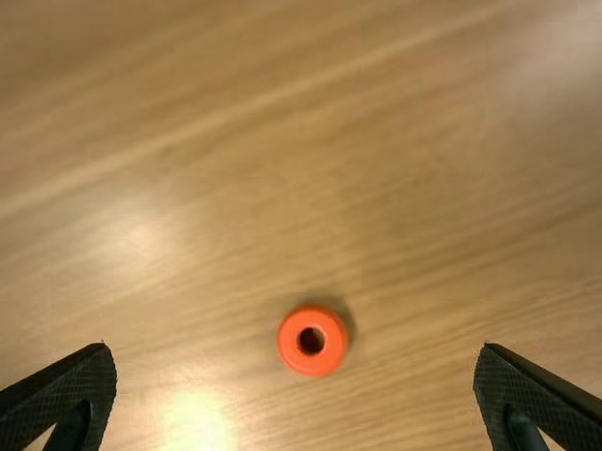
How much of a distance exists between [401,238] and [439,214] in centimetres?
3.0

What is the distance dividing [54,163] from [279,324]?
22.1cm

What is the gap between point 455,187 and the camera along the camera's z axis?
0.830ft

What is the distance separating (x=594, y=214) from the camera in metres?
0.240

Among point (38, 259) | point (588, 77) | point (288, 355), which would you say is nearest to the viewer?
point (288, 355)

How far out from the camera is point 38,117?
0.303 metres

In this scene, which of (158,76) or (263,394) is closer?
(263,394)

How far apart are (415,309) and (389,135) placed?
0.119 meters

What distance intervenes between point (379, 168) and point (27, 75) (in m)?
0.305

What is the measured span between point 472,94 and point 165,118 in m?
0.226

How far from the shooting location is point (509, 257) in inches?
9.51

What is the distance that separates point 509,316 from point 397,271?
0.073m

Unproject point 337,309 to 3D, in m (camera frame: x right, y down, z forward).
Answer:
(0.024, 0.055, 0.249)

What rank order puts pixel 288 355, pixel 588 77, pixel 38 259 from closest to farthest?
1. pixel 288 355
2. pixel 588 77
3. pixel 38 259

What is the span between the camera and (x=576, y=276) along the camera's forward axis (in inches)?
9.25

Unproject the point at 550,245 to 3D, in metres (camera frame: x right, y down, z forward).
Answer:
(0.158, 0.013, 0.240)

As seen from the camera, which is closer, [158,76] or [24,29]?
[158,76]

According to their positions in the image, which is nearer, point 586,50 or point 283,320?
point 283,320

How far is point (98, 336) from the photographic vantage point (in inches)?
10.46

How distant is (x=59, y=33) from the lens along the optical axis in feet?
1.033

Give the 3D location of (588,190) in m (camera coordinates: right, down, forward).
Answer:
(0.185, -0.023, 0.243)

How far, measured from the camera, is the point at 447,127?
0.855 ft

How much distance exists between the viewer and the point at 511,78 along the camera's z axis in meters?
0.261
